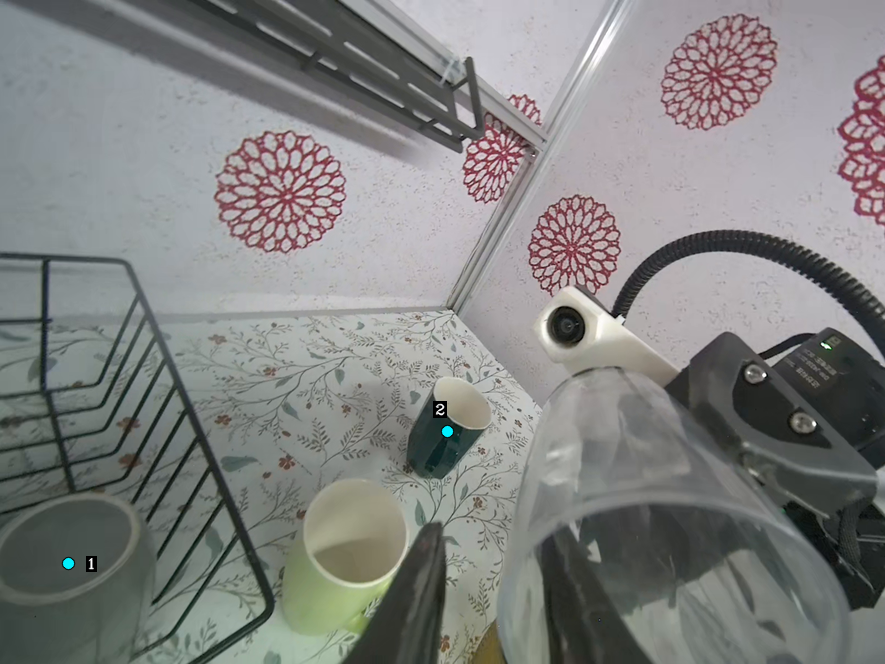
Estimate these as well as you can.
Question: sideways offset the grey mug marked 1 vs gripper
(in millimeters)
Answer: 211 millimeters to the left

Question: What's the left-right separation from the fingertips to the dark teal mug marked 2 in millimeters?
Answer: 56 millimeters to the left

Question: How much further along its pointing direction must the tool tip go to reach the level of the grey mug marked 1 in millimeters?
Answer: 56 millimeters

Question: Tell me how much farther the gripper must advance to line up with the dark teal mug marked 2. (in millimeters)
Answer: 280 millimeters

